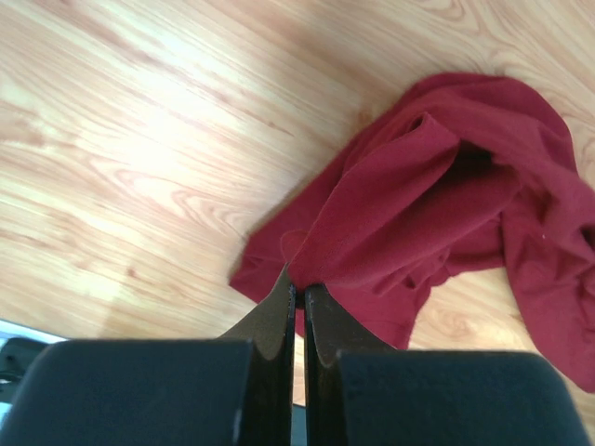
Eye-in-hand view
- Find the depth of pixel x=264, y=216. A rough figure will do. Reply in plain English.
- It's roughly 295 millimeters from the lens.
- Find the depth of pixel x=221, y=14. A rough figure will do. Reply in plain English.
- It's roughly 232 millimeters from the lens.
- Find the depth of pixel x=548, y=317. A rough figure will do. Reply in plain English.
- It's roughly 370 millimeters from the lens.
- Find the depth of pixel x=547, y=217. A rough figure will do. Reply in plain English.
- It's roughly 304 millimeters from the lens.
- Find the depth of pixel x=350, y=150. A rough figure will do. Reply in plain English.
- It's roughly 279 millimeters from the lens.
